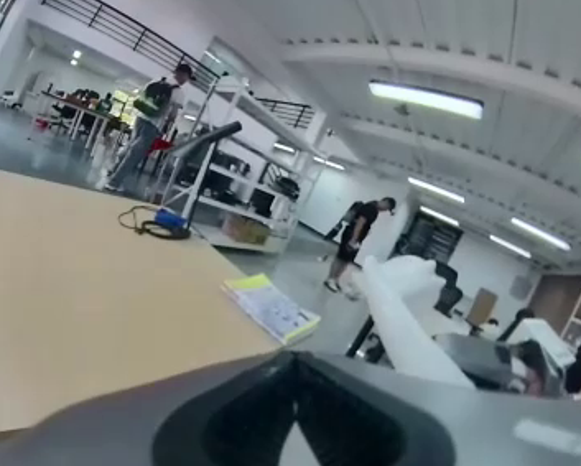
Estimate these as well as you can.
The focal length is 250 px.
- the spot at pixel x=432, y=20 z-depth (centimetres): 139
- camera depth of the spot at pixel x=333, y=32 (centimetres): 210
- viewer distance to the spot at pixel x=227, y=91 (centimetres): 239
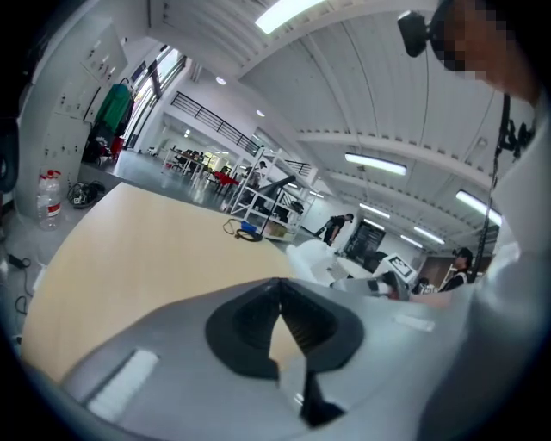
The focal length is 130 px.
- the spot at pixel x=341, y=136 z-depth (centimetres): 206
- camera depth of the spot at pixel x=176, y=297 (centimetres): 21
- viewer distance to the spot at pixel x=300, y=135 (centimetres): 275
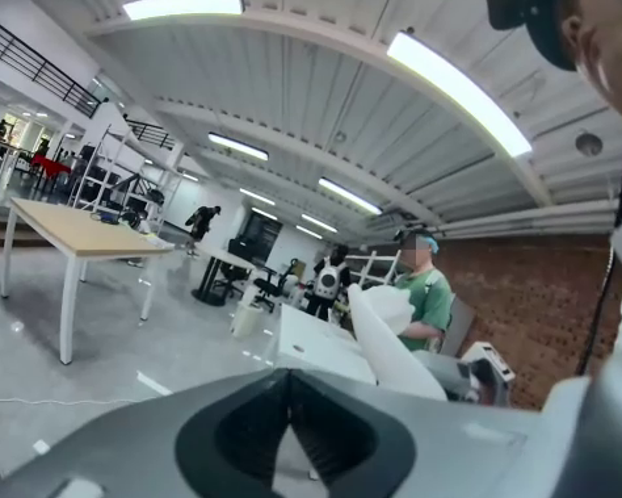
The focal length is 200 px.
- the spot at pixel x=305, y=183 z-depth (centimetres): 449
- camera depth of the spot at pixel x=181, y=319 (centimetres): 166
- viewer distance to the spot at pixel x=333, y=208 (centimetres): 486
